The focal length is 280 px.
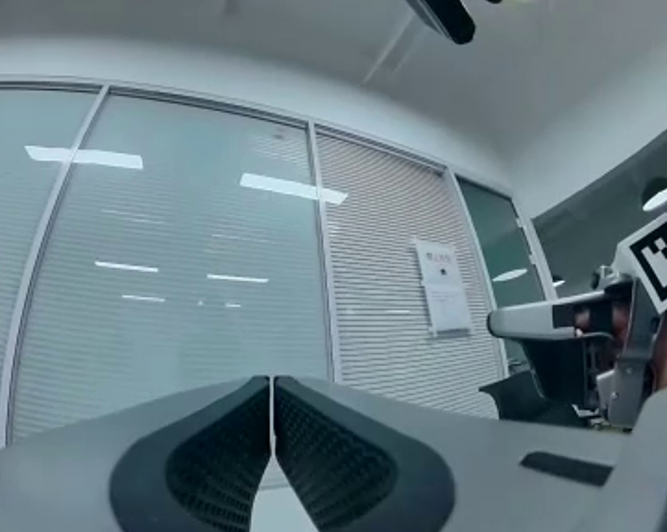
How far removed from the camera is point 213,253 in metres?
0.954

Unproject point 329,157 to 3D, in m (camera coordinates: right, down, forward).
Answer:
(-0.007, -0.575, 1.433)

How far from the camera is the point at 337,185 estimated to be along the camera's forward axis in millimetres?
1377

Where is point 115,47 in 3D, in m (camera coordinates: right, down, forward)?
(-1.219, -1.304, 1.030)

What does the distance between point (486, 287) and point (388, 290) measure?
0.763 meters

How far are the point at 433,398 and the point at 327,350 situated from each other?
566 mm

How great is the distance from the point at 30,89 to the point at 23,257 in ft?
3.239

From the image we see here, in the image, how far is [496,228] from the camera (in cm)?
205.3

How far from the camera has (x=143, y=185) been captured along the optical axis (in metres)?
0.895

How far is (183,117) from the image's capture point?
109.5 centimetres

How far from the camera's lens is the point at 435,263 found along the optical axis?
1.504 meters

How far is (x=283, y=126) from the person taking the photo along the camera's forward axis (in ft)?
4.500

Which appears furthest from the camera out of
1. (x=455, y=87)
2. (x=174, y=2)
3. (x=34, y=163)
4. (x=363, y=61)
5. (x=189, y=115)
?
(x=455, y=87)

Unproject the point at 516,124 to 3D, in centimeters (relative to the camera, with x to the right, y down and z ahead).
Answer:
(194.0, -138.8, 252.9)

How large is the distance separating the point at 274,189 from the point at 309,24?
6.098 ft

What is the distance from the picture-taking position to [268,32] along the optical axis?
67.57 inches

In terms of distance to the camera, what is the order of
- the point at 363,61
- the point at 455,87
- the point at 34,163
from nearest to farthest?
the point at 34,163
the point at 363,61
the point at 455,87

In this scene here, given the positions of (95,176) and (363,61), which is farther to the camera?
(363,61)

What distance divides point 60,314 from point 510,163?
3.527 meters

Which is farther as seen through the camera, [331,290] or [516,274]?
[516,274]

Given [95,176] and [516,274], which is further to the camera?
[516,274]

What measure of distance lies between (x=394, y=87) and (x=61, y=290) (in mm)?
2628

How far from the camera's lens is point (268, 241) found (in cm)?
108.4
